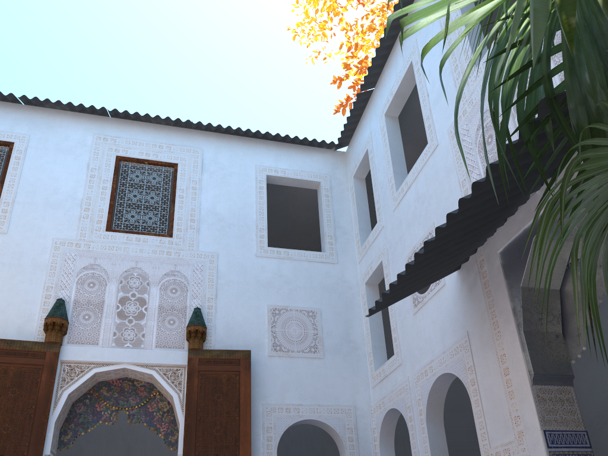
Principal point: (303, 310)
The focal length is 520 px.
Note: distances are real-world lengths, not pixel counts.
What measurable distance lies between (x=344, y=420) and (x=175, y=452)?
2745mm

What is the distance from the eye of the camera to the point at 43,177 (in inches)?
207

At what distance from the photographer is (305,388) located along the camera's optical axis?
497cm

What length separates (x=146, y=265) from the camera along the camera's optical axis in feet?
16.8

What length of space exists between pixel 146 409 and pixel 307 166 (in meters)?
3.33

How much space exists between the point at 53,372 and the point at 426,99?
3.87 meters

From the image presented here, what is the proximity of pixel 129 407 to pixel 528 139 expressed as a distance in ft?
13.3

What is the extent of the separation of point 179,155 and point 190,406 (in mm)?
2872

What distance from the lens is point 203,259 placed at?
5289 millimetres

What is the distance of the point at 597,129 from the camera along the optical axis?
5.84 ft

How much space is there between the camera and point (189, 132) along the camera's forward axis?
5.97 meters

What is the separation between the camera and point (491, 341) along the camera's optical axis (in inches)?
128

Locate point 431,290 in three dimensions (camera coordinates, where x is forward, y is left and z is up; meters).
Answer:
(4.03, -0.99, 0.16)

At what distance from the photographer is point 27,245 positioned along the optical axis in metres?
4.90

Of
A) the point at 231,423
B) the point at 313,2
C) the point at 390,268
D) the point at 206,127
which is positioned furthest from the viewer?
the point at 313,2

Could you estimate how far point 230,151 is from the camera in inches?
236

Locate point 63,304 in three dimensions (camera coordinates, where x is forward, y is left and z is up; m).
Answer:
(4.67, 2.16, 0.05)

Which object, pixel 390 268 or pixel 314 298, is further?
pixel 314 298

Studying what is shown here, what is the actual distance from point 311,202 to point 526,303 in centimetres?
474

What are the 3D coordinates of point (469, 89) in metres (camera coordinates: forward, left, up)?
(3.68, -1.17, 1.56)

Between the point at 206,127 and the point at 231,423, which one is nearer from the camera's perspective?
the point at 231,423

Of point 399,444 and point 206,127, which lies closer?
point 206,127

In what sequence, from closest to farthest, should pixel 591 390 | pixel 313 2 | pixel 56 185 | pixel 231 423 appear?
pixel 231 423 → pixel 56 185 → pixel 591 390 → pixel 313 2
